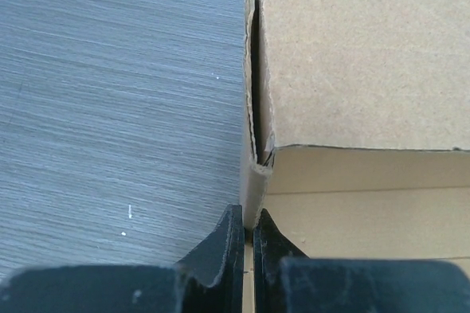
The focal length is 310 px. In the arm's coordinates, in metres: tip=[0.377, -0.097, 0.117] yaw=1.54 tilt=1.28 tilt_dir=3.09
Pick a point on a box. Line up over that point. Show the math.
Box: at (360, 100)
Where the gripper would land: (248, 216)
Error right in the picture ~ 0.044 m
Error up in the picture ~ 0.039 m
Picture right, in the arm's axes = (cos(yaw), sin(yaw)) = (cos(1.54), sin(1.54)) = (0.031, 1.000)
Picture up, in the arm's axes = (-sin(yaw), cos(yaw)) = (-1.000, 0.031)
Move = error right * picture right + error up * picture up = 0.044 * (0.031, 1.000) + 0.039 * (-1.000, 0.031) = (-0.038, 0.045) m
New position = tip + move = (0.377, -0.097) + (-0.038, 0.045) = (0.339, -0.052) m
Length of the move = sqrt((-0.038)**2 + 0.045**2) = 0.059 m
Lined up before moving (within 0.02 m)? 0.059 >= 0.02, so no
